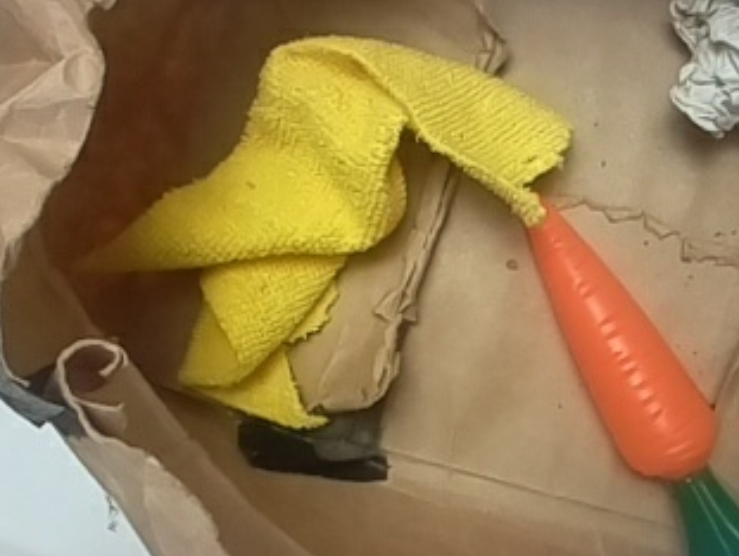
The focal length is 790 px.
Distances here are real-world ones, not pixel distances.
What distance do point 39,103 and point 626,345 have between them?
0.165 metres

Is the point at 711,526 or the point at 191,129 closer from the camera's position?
the point at 711,526

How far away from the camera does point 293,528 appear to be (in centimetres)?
22.3

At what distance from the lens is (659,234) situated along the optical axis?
0.248 m

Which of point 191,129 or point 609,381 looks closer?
point 609,381

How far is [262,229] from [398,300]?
4.7 centimetres

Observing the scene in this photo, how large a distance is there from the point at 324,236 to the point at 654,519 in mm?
135

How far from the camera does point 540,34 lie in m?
0.261

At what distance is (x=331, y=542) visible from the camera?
0.225 metres

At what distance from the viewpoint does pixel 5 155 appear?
157mm

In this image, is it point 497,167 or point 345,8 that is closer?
point 497,167

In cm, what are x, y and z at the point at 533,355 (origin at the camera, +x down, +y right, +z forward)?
(2.5, 5.3, 25.1)

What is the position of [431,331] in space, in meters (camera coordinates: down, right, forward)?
(0.017, 0.020, 0.257)

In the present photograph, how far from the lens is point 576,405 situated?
0.810 feet

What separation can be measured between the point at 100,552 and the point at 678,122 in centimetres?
26.2

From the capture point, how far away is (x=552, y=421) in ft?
0.812

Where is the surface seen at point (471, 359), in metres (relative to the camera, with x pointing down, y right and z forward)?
(0.026, 0.033, 0.254)

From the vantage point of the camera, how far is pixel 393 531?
241mm

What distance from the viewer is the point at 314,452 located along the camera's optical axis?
255 mm

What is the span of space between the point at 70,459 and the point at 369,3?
20.4 centimetres

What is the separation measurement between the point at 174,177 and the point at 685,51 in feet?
0.578
